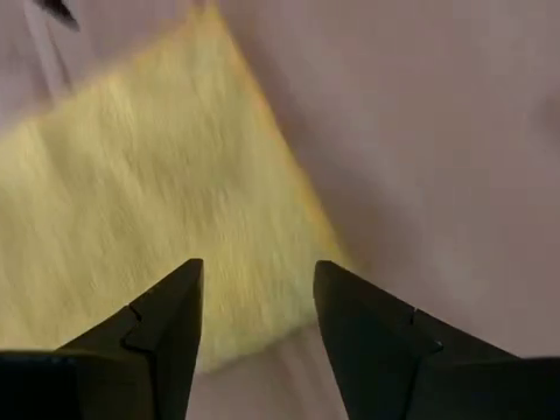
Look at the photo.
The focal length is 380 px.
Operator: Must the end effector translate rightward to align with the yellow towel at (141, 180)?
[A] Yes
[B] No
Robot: [B] No
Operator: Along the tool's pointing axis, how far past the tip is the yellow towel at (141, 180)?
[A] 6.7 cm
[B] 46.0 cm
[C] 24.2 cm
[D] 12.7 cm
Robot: [A] 6.7 cm
